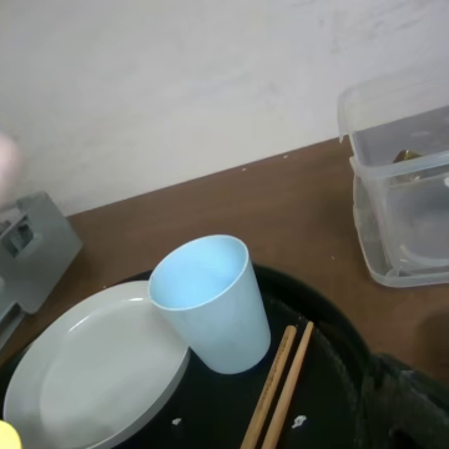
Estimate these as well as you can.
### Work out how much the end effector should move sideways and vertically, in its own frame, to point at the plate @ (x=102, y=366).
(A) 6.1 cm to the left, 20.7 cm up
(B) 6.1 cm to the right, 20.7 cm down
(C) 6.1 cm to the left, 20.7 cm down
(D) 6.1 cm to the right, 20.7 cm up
C

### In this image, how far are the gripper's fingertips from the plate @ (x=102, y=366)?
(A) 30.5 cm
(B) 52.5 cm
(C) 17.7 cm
A

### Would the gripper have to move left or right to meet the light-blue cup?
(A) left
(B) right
B

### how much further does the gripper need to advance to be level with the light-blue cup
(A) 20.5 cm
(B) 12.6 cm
A

